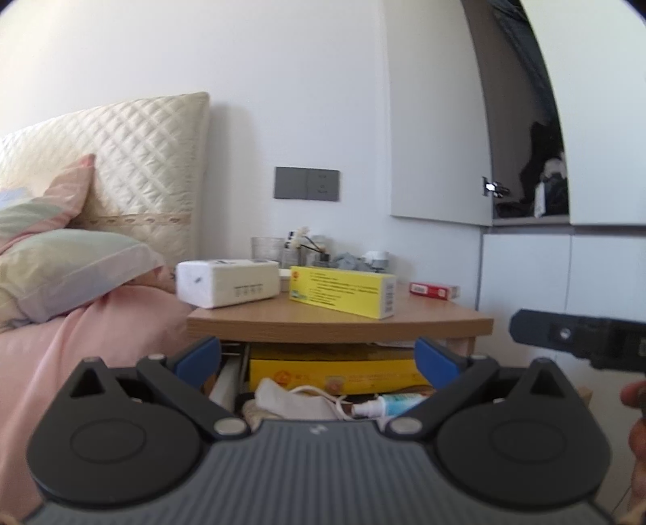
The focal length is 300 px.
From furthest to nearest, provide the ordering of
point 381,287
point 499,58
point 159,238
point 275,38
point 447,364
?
point 499,58
point 275,38
point 159,238
point 381,287
point 447,364

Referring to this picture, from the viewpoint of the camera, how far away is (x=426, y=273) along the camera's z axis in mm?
832

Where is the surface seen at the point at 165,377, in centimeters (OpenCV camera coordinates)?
(-4.7, 3.3, 7.7)

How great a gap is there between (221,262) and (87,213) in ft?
1.593

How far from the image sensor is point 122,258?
0.391m

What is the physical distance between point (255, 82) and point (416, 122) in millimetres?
475

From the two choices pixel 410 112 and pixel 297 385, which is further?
pixel 410 112

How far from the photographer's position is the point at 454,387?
0.073 metres

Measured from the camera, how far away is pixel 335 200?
78.0 cm

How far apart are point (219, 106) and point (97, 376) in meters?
0.834

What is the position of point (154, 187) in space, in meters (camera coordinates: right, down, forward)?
(-0.374, -0.183, 0.583)

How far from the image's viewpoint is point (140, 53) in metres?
0.645

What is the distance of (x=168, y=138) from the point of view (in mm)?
587

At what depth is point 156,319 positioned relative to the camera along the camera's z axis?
1.395 feet

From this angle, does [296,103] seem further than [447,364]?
Yes

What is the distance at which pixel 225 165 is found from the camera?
2.406ft

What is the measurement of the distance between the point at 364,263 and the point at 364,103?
459mm

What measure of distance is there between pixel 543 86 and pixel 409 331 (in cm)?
113.6

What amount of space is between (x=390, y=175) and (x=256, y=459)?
0.804m

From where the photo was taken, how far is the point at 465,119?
773 millimetres

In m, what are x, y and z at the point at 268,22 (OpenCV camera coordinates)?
(-0.164, -0.777, 0.693)

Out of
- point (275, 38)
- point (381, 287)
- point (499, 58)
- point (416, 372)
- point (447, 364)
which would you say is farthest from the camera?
point (499, 58)

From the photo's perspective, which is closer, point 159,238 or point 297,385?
point 297,385
